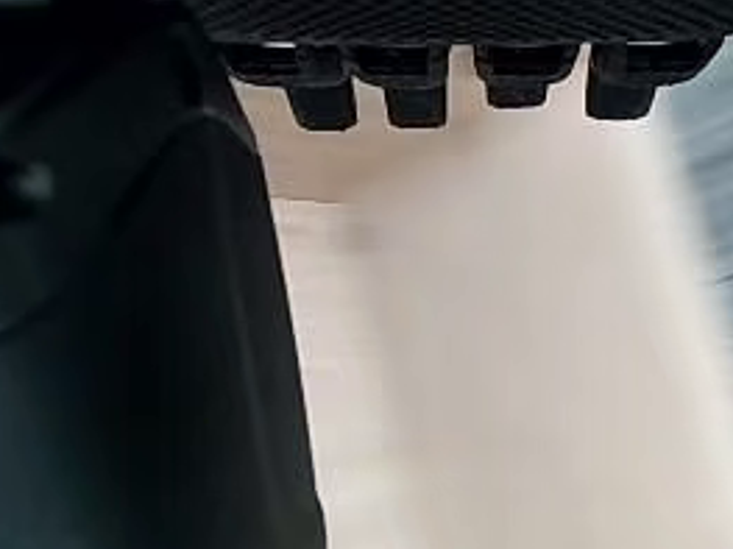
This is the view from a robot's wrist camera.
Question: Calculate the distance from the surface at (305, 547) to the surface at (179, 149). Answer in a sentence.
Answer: The Euclidean distance from the surface at (305, 547) to the surface at (179, 149) measures 1.5 inches.

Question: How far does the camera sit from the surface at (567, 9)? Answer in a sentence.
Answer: The surface at (567, 9) is at a depth of 3.0 inches.

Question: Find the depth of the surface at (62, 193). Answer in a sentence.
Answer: The depth of the surface at (62, 193) is 2.0 inches.

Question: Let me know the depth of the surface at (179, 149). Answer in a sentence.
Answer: The range from the camera to the surface at (179, 149) is 2.4 inches.

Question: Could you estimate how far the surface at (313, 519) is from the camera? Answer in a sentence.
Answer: The surface at (313, 519) appears at a camera distance of 3.2 inches.

